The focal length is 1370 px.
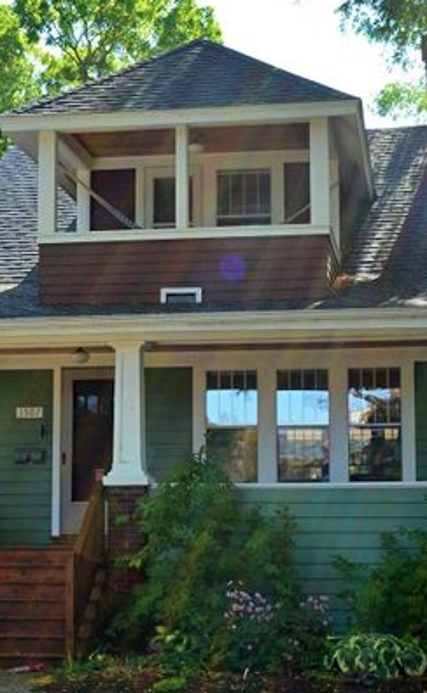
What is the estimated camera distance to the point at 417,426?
1599cm

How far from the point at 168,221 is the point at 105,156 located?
110 cm

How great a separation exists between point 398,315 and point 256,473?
304 centimetres

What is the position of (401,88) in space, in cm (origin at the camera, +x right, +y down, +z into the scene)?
(486, -667, 3539)

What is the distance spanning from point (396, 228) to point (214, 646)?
22.5 ft

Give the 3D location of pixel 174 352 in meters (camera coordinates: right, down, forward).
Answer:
(-0.47, 0.07, 16.35)

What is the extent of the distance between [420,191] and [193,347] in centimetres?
431

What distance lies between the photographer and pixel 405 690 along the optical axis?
11649mm

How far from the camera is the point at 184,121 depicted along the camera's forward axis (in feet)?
50.4

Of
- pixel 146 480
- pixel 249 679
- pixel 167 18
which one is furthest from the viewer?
pixel 167 18

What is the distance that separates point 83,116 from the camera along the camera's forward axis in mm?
15458

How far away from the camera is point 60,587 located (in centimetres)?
1400

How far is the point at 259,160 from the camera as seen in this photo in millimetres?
16676

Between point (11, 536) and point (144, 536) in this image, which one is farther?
point (11, 536)

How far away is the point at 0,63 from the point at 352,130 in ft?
68.3

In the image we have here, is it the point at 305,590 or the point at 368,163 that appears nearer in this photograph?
the point at 305,590

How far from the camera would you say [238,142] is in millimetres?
16278

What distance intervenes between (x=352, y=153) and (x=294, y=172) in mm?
753

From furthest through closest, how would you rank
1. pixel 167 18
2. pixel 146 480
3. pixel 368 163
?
1. pixel 167 18
2. pixel 368 163
3. pixel 146 480

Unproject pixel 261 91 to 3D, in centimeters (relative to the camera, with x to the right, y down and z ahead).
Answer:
(55, -290, 1557)

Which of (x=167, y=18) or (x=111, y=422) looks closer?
(x=111, y=422)

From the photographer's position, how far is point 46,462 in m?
16.8

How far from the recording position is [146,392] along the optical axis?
54.1ft
